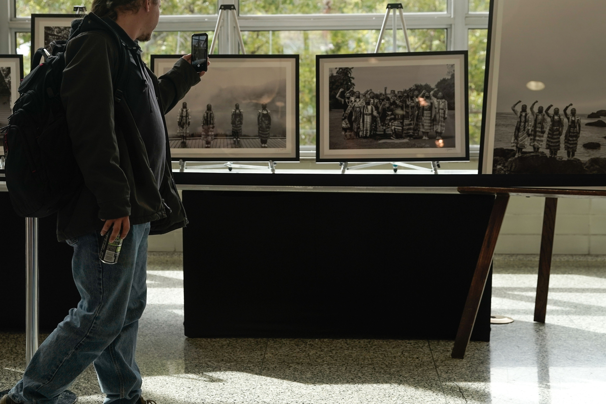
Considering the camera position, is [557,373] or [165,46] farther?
[165,46]

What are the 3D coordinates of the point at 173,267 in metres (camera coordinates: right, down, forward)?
(-0.87, 0.44, 4.89)

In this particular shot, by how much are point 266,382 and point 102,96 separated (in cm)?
137

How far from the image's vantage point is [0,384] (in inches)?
105

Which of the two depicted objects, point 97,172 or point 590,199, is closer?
point 97,172

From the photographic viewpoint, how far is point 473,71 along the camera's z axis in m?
5.33

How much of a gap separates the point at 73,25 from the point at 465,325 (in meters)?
1.91

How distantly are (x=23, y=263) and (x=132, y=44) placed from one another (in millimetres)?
1682

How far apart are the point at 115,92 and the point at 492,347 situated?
206 cm

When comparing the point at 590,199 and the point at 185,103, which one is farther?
the point at 590,199

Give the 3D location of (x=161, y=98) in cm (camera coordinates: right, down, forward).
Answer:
(-45, -33, 227)

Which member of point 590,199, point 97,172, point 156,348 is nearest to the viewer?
point 97,172

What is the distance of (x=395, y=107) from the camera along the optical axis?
3203 millimetres

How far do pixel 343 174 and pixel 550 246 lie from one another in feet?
3.89

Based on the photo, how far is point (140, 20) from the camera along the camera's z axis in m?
2.02

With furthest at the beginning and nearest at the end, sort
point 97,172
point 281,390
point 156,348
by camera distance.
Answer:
point 156,348, point 281,390, point 97,172

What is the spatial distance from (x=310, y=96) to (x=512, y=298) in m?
2.07

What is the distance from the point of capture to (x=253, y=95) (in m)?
3.33

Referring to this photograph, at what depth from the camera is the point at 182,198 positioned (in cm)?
327

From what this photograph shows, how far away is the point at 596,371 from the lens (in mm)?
2904

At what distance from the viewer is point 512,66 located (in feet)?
9.39

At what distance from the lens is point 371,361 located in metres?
2.97

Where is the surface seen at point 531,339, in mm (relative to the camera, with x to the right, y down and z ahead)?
(1030, 620, 3331)
